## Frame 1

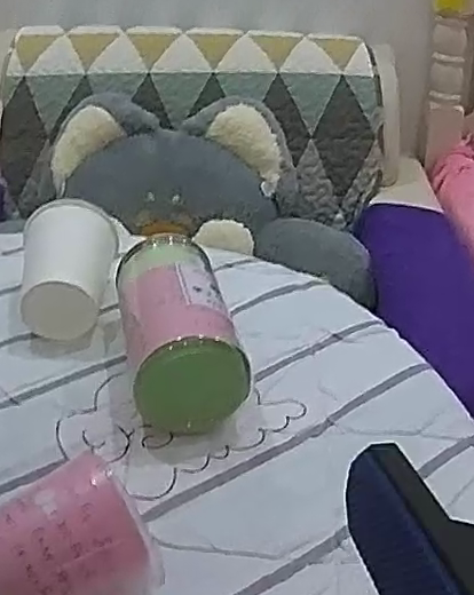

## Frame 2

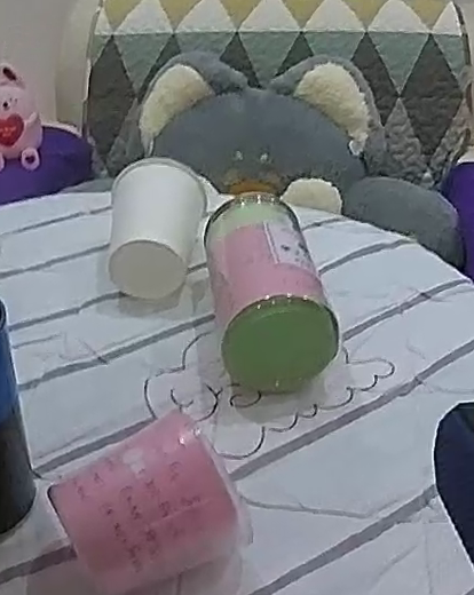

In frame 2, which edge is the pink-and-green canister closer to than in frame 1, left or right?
right
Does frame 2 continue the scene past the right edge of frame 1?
no
